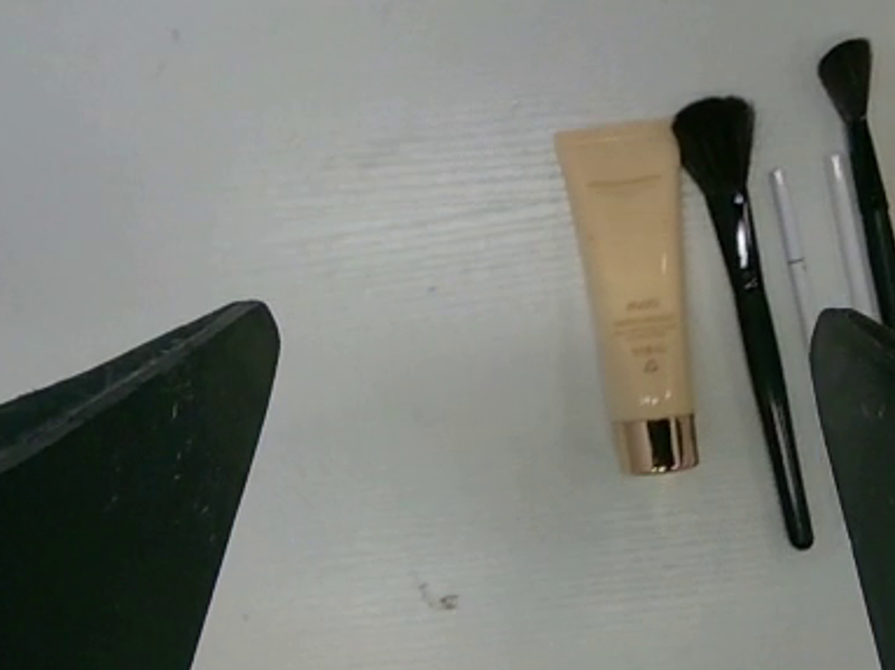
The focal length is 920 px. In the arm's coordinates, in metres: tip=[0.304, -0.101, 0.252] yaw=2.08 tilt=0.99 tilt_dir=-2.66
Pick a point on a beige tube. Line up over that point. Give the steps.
Beige tube: pixel (620, 169)
Going straight down, the gripper lands at: (547, 318)
Offset right in the image ≈ 0.030 m
Offset up in the image ≈ 0.062 m
Image right, in the arm's axes = (cos(yaw), sin(yaw)) = (cos(2.08), sin(2.08)) = (-0.487, 0.873)
Image up, in the arm's axes = (-sin(yaw), cos(yaw)) = (-0.873, -0.487)
Move = offset right × image right + offset up × image up = 0.030 × (-0.487, 0.873) + 0.062 × (-0.873, -0.487) = (-0.069, -0.004) m
Target = tip + move = (0.304, -0.101) + (-0.069, -0.004) = (0.235, -0.105) m
Distance to move = √((-0.069)² + (-0.004)²) = 0.069 m
Already lined up (within 0.02 m)? 0.069 ≥ 0.02, so no
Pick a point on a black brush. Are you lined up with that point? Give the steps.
Black brush: pixel (713, 131)
Going straight down, the gripper lands at: (547, 318)
Offset right in the image ≈ 0.068 m
Offset up in the image ≈ 0.077 m
Image right, in the arm's axes = (cos(yaw), sin(yaw)) = (cos(2.08), sin(2.08)) = (-0.487, 0.873)
Image up, in the arm's axes = (-sin(yaw), cos(yaw)) = (-0.873, -0.487)
Move = offset right × image right + offset up × image up = 0.068 × (-0.487, 0.873) + 0.077 × (-0.873, -0.487) = (-0.100, 0.022) m
Target = tip + move = (0.304, -0.101) + (-0.100, 0.022) = (0.204, -0.079) m
Distance to move = √((-0.100)² + 0.022²) = 0.102 m
Lined up (within 0.02 m)? 0.102 ≥ 0.02, so no
